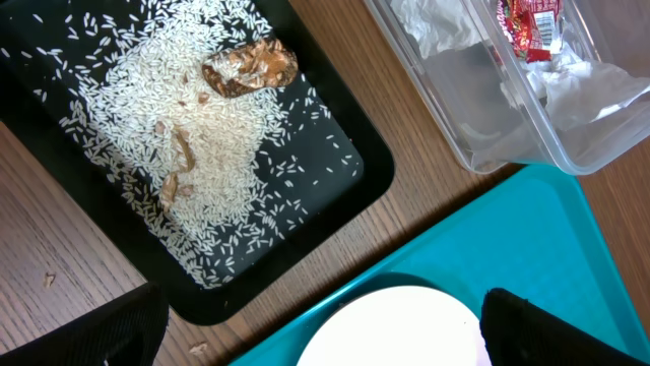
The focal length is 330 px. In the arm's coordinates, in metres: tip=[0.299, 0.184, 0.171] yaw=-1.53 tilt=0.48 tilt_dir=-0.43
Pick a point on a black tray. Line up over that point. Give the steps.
Black tray: at (206, 306)
Where the gripper would land: (275, 219)
Error right in the picture ≈ -0.052 m
Error up in the picture ≈ -0.061 m
Picture right, in the arm's axes = (cos(yaw), sin(yaw)) = (cos(-1.53), sin(-1.53)) = (0.041, -0.999)
Picture up, in the arm's axes = (-sin(yaw), cos(yaw)) = (0.999, 0.041)
Move = error right * picture right + error up * picture up = -0.052 * (0.041, -0.999) + (-0.061) * (0.999, 0.041) = (-0.063, 0.049) m
Goal = tip + move = (0.299, 0.184) + (-0.063, 0.049) = (0.236, 0.233) m
Length of the move = sqrt((-0.063)^2 + 0.049^2) = 0.080 m
Lined up to begin with (within 0.02 m)? 0.080 >= 0.02, so no
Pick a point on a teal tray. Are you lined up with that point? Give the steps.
Teal tray: at (520, 243)
Where the gripper would land: (275, 219)
Error right in the picture ≈ 0.235 m
Error up in the picture ≈ -0.029 m
Picture right, in the arm's axes = (cos(yaw), sin(yaw)) = (cos(-1.53), sin(-1.53)) = (0.041, -0.999)
Picture up, in the arm's axes = (-sin(yaw), cos(yaw)) = (0.999, 0.041)
Move = error right * picture right + error up * picture up = 0.235 * (0.041, -0.999) + (-0.029) * (0.999, 0.041) = (-0.019, -0.236) m
Goal = tip + move = (0.299, 0.184) + (-0.019, -0.236) = (0.280, -0.052) m
Length of the move = sqrt((-0.019)^2 + (-0.236)^2) = 0.237 m
Lined up (within 0.02 m)? 0.237 >= 0.02, so no
